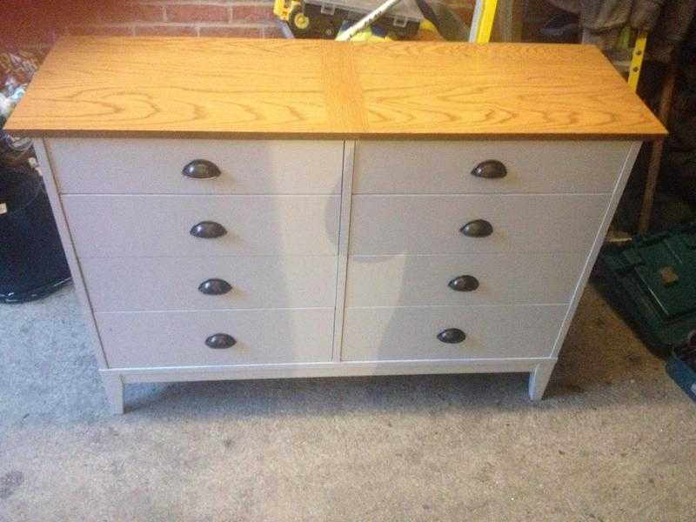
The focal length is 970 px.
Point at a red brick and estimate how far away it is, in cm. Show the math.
Position in the image: (231, 31)
Edge pixels: (200, 31), (260, 32)
Size in the image = √((260 − 200)² + (32 − 31)²) = 60 px
Real size ≈ 18.0 cm
Depth = focal length × real size ÷ size in the image = 970 × 18.0 ÷ 60 = 291.0 cm
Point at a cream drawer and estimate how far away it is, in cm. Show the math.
Position in the image: (177, 154)
Edge pixels: (52, 164), (342, 167)
Size in the image = √((342 − 52)² + (167 − 164)²) = 290 px
Real size ≈ 66.6 cm
Depth = focal length × real size ÷ size in the image = 970 × 66.6 ÷ 290 = 222.8 cm
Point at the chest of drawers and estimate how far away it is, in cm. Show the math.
Position in the image: (331, 199)
Edge pixels: (55, 204), (619, 194)
Size in the image = √((619 − 55)² + (204 − 194)²) = 564 px
Real size ≈ 138.7 cm
Depth = focal length × real size ÷ size in the image = 970 × 138.7 ÷ 564 = 238.5 cm
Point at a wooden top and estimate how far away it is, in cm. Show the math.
Position in the image: (329, 89)
Edge pixels: (31, 89), (652, 115)
Size in the image = √((652 − 31)² + (115 − 89)²) = 622 px
Real size ≈ 149.9 cm
Depth = focal length × real size ÷ size in the image = 970 × 149.9 ÷ 622 = 233.8 cm
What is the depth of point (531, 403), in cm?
282.5
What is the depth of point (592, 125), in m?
2.282
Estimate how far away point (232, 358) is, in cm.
263.7
